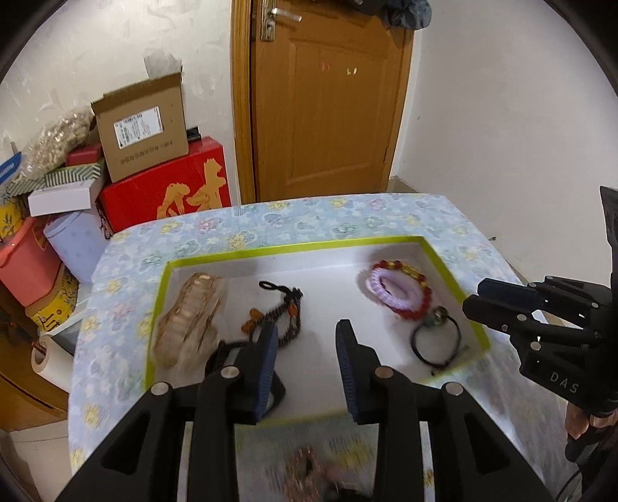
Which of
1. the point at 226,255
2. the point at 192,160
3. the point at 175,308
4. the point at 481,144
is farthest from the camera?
the point at 481,144

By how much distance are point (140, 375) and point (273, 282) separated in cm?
15.8

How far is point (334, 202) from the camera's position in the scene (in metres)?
0.343

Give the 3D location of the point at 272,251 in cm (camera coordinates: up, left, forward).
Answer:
(1.3, 3.2, 22.6)

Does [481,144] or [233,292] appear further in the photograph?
[481,144]

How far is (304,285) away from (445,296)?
0.148 m

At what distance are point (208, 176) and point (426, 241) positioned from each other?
62.8cm

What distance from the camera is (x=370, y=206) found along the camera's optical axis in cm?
34.2

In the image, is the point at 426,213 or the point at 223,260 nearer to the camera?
the point at 223,260

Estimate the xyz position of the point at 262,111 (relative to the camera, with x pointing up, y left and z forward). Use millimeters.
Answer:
(536, 149, 695)

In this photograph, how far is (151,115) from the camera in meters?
0.419

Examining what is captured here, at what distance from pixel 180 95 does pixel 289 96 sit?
0.415m

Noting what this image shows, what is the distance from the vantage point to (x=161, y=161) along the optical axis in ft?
1.711

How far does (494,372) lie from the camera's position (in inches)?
6.45

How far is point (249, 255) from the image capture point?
223mm

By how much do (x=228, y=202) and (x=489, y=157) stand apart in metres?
1.175

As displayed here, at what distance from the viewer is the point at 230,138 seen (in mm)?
740

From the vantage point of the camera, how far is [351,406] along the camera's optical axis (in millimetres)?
72

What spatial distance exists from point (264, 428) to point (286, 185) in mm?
960

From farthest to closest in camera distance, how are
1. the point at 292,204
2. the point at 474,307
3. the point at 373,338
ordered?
the point at 292,204, the point at 373,338, the point at 474,307

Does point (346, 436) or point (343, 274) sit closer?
point (346, 436)

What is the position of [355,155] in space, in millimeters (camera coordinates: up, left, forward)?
(551, -250, 1081)

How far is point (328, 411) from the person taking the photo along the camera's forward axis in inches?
5.96
